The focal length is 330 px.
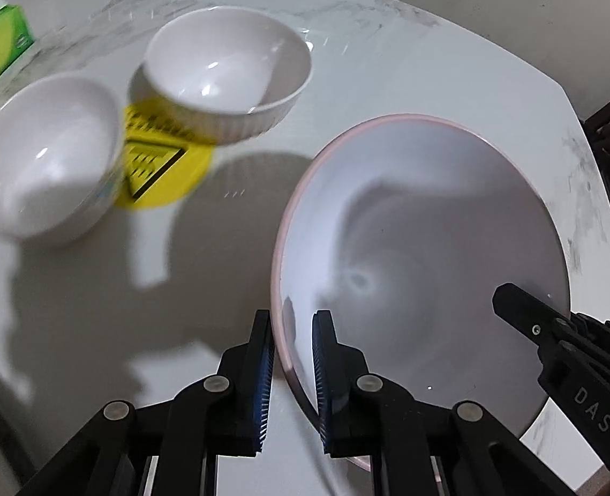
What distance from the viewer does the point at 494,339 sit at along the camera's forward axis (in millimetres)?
159

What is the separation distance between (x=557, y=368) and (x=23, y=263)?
0.298 m

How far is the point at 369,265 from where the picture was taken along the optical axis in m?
0.181

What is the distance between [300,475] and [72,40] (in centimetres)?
43.5

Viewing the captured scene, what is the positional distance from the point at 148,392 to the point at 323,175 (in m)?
0.163

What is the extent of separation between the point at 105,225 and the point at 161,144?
74 millimetres

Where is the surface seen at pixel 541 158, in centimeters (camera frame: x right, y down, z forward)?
(32.4, -11.8, 35.4)

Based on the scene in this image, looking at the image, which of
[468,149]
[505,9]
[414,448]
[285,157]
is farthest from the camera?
[505,9]

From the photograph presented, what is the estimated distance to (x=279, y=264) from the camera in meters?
0.105

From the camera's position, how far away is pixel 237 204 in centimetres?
22.3

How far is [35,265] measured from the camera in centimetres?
17.1

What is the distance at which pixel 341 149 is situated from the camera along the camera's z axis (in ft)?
0.411

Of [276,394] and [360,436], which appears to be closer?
[360,436]

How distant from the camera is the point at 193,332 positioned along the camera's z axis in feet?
0.629

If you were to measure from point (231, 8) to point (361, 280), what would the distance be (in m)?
0.220

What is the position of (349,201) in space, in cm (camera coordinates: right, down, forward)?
(2.2, -2.3, 16.0)

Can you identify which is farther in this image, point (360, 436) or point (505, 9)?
point (505, 9)

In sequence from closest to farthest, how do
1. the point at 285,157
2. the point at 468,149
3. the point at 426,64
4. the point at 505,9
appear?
the point at 468,149 < the point at 285,157 < the point at 426,64 < the point at 505,9

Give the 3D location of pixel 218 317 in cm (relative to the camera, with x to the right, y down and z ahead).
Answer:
(-5.4, 4.4, 19.9)

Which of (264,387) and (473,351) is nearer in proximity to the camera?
(264,387)

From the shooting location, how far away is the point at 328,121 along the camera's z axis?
0.870ft

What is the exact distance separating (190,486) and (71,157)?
0.244m

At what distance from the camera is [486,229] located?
0.550 ft
